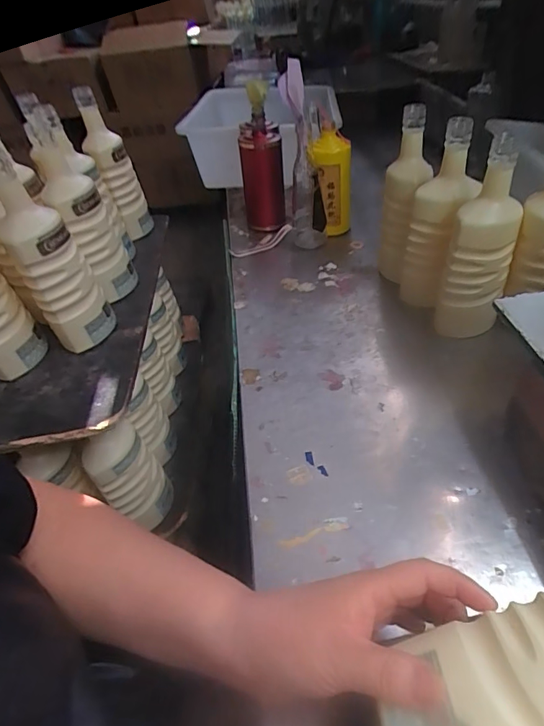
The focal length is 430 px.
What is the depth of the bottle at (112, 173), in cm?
73.0
